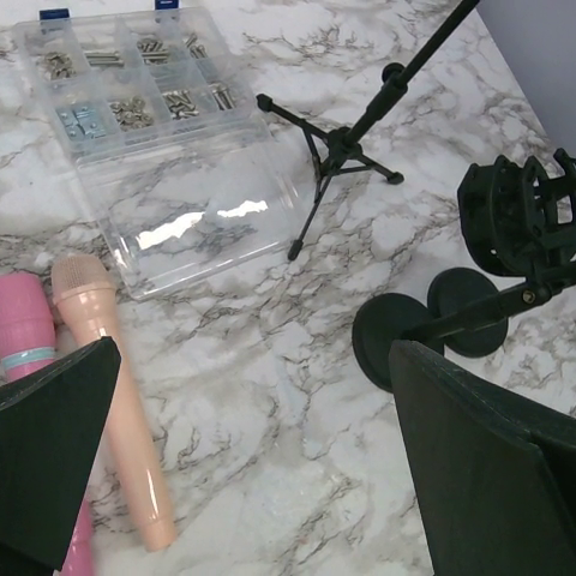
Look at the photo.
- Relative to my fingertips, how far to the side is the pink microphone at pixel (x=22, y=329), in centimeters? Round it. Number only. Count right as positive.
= -18
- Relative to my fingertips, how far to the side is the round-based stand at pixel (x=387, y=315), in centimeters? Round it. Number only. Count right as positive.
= 12
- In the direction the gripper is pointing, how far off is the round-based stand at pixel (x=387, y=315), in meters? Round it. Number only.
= 0.22
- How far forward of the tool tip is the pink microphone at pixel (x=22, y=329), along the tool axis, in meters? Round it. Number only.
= 0.12
